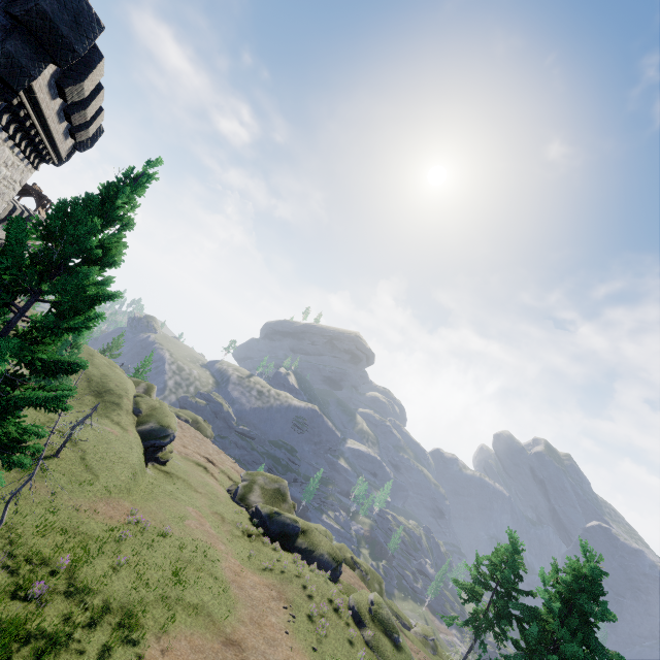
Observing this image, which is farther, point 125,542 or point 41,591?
point 125,542

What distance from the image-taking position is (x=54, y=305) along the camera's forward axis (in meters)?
8.55

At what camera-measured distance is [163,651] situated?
14.7m

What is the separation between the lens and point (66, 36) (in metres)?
9.16

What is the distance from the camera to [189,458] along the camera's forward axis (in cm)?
5172

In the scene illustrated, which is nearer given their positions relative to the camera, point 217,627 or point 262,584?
point 217,627

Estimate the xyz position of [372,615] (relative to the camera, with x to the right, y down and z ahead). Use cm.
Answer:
(323, 2151, 2489)

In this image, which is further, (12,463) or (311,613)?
(311,613)

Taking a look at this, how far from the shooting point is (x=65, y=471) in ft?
75.9

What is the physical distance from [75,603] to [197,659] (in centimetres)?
604

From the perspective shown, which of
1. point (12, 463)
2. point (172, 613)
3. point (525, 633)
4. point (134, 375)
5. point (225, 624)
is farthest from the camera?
point (134, 375)

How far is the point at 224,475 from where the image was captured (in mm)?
57875

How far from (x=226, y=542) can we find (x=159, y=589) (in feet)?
41.1

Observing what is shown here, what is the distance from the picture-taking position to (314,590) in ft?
84.1

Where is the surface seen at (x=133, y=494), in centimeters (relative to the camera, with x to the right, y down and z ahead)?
(-1624, 1360, 2728)

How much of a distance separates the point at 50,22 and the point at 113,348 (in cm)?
7039

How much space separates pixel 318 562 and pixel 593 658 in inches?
825

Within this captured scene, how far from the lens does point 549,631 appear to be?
764 inches

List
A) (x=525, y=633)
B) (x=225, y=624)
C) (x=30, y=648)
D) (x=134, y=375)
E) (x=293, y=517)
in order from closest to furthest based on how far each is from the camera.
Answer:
(x=30, y=648), (x=225, y=624), (x=525, y=633), (x=293, y=517), (x=134, y=375)

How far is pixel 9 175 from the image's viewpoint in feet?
46.3

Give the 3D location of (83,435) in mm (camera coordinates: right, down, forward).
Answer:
(-21494, 9199, 28719)

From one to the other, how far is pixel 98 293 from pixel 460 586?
28474 mm

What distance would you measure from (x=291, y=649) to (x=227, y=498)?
79.6 ft
